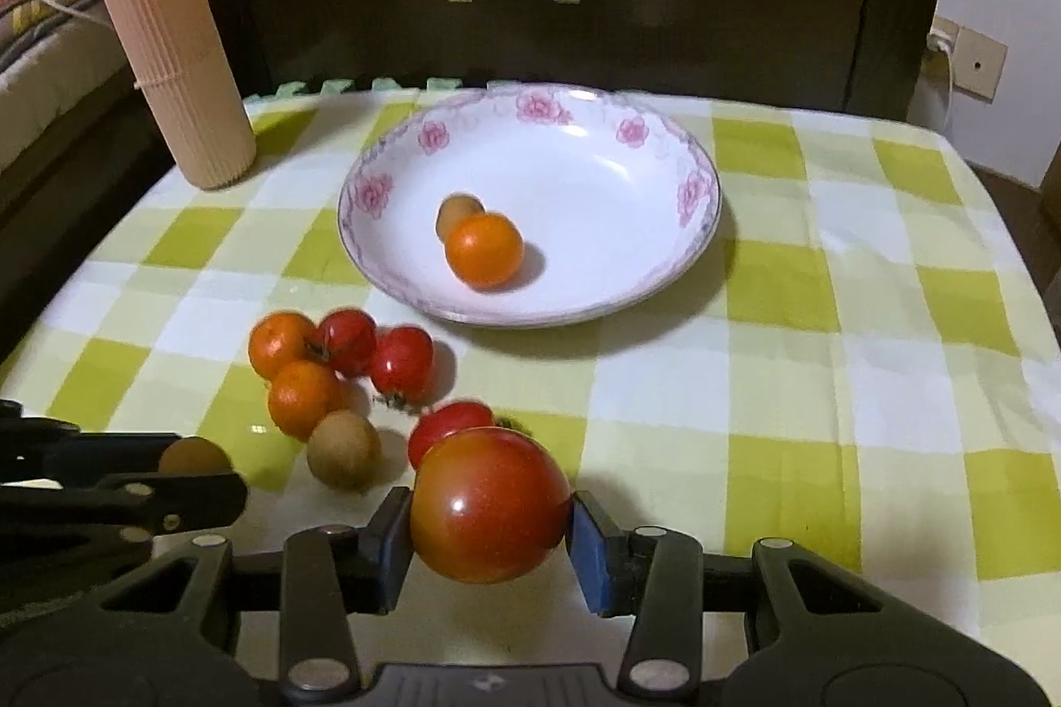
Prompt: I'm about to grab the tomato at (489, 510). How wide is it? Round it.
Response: Roughly 4 cm.

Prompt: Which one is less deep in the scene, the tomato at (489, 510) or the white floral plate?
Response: The tomato.

